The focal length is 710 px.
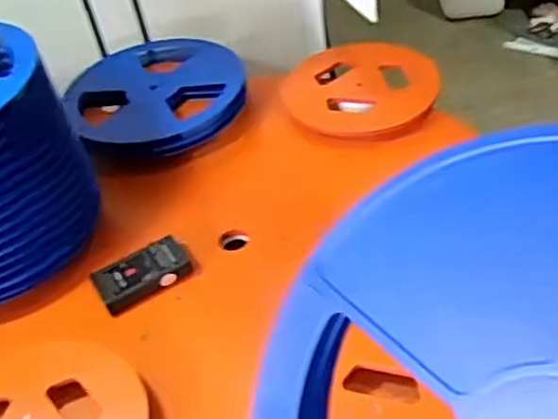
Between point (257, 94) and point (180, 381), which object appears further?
point (257, 94)

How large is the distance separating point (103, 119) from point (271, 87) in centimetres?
30.4

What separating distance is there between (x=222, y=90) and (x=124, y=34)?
31.9 centimetres

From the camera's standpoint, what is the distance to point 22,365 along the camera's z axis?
0.893m

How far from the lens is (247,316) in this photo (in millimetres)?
980

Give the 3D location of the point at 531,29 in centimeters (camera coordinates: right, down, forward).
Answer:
(81.8, -58.1, 224.8)

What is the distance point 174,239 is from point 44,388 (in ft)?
0.920

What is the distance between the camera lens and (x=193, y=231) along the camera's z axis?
1052mm

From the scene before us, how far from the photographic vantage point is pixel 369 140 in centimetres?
115.9

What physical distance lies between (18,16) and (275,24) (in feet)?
1.700

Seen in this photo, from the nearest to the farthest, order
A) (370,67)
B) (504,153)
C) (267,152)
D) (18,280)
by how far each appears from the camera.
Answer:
(504,153), (18,280), (267,152), (370,67)

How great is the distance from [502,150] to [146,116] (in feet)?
3.122

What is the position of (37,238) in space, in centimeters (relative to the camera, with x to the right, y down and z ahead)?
(-33.2, 4.0, 98.8)

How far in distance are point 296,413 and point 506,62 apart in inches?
78.91

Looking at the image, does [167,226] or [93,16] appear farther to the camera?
[93,16]

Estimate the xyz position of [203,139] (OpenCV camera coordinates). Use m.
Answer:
(-0.128, -0.118, 1.204)

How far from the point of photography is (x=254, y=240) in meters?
1.063

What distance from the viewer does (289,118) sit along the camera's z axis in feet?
3.861

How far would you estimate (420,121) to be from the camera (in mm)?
1166

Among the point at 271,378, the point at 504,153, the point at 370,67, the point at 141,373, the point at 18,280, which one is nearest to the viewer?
the point at 504,153

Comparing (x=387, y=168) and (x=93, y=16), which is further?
(x=93, y=16)

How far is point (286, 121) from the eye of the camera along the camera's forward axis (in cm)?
117.3

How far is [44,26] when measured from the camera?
1.380 metres
